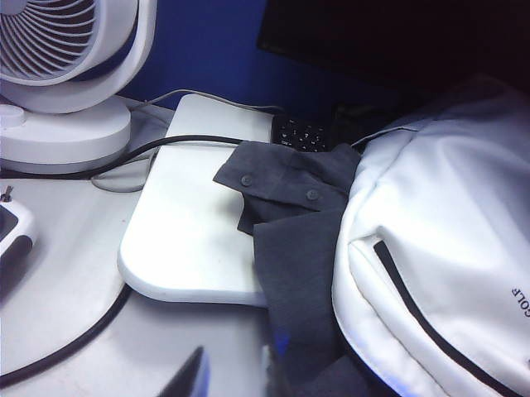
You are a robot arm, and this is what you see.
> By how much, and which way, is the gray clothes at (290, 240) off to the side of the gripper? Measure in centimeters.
Just about 2.2 centimeters to the right.
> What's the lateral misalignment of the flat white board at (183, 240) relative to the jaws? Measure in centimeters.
7.8 centimeters to the left or so.
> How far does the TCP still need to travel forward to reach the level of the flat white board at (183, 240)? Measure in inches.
Around 9.1 inches forward.
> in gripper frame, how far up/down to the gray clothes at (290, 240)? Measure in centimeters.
Shift 9.8 centimeters down.
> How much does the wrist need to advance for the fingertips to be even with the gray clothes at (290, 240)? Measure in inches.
7.4 inches along the approach axis.
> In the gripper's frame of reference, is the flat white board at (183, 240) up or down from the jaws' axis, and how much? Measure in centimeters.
The gripper should go 13.1 centimeters down.
